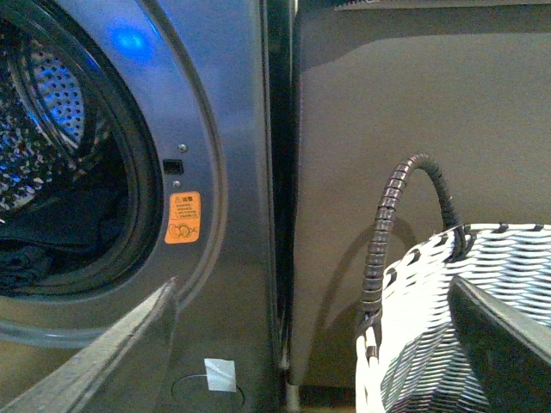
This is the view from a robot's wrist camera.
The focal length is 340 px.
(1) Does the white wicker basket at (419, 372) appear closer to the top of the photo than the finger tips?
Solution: no
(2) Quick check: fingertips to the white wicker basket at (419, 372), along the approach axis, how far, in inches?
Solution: 7.1
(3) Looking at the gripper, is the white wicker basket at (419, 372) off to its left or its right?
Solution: right
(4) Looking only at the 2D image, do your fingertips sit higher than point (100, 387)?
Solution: yes
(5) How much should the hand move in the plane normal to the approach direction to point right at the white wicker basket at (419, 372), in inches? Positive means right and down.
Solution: 6.5, 11.9
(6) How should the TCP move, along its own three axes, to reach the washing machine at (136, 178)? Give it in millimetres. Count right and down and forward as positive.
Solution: -149, 75, 239
